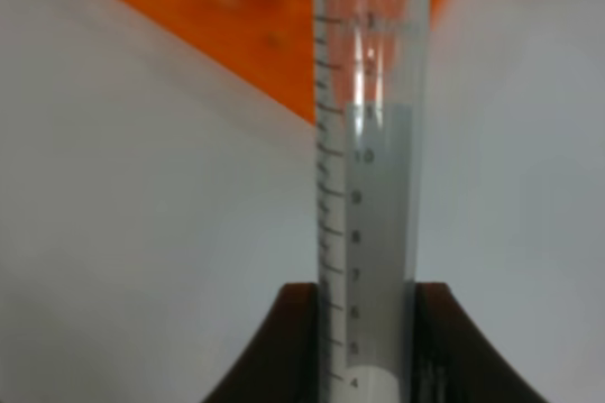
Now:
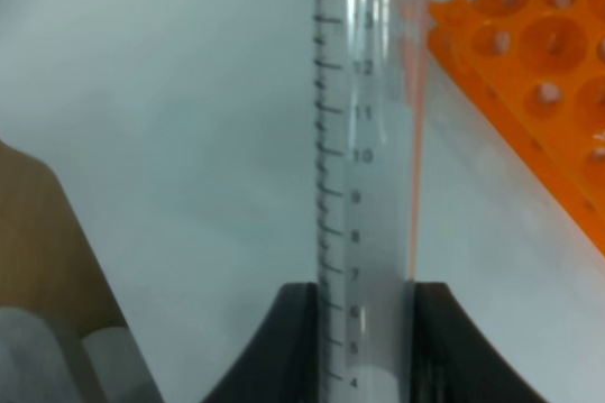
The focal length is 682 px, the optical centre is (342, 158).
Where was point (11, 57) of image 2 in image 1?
out of view
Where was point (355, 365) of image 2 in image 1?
moved
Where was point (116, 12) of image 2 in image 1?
out of view
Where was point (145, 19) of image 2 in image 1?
out of view
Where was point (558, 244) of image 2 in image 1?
[222, 88]
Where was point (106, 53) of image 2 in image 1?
out of view
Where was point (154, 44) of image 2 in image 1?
out of view
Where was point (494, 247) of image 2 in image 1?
[173, 110]
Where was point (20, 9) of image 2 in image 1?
out of view
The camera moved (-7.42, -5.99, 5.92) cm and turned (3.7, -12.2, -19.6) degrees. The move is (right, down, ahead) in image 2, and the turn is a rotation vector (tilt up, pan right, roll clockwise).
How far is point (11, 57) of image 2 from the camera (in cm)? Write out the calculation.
In image 1: out of view, so can't triangulate
Depth ≈ 42.2 cm
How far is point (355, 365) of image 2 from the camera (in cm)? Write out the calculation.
In image 1: it moved, so can't triangulate
Depth ≈ 10.8 cm
